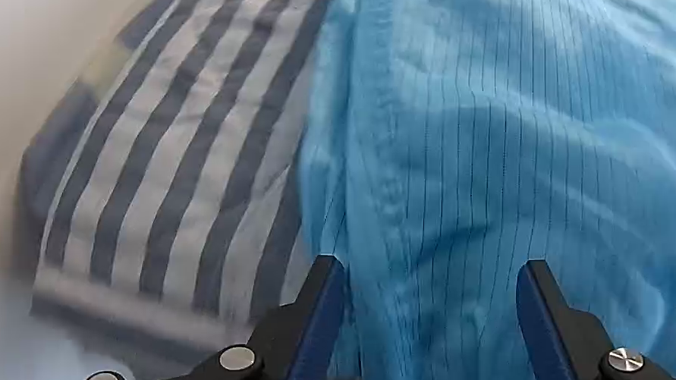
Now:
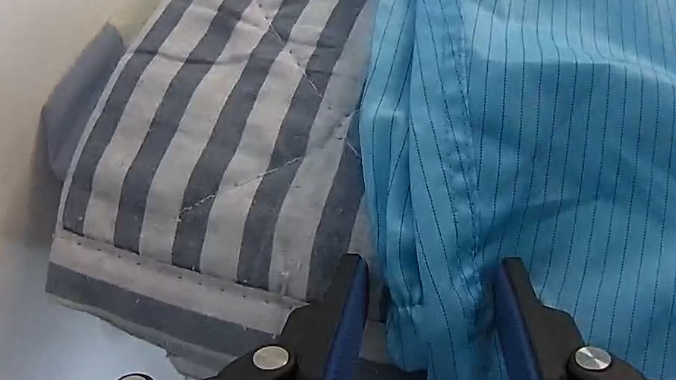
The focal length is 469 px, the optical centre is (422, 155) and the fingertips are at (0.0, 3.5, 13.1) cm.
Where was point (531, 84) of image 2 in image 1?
[450, 128]
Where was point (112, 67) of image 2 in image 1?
[85, 122]
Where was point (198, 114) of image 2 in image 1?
[160, 165]
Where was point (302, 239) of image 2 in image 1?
[246, 272]
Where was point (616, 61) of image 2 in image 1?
[526, 108]
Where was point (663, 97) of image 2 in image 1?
[570, 138]
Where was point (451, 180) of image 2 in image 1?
[381, 210]
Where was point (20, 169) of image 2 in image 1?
[3, 209]
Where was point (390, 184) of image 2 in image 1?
[324, 221]
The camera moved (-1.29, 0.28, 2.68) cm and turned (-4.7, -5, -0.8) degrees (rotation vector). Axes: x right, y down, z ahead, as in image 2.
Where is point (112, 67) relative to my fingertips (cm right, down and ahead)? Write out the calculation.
Same point in image 1: (85, 122)
Lens distortion: too large to triangulate
Depth by eye ≈ 16.4 cm
Right of the camera ≈ -13.1 cm
Down from the camera ≈ -3.7 cm
Offset = (right, down, depth) − fingertips = (-13.1, -3.7, 16.4) − (0.0, 3.5, 13.1) = (-13.1, -7.2, 3.3) cm
Between the fingers? no
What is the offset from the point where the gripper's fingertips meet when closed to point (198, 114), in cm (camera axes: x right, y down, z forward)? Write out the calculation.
Same point in image 1: (160, 165)
Lens distortion: too large to triangulate
Depth by eye ≈ 14.2 cm
Right of the camera ≈ -7.4 cm
Down from the camera ≈ -1.3 cm
Offset = (right, down, depth) − fingertips = (-7.4, -1.3, 14.2) − (0.0, 3.5, 13.1) = (-7.4, -4.8, 1.1) cm
Between the fingers? no
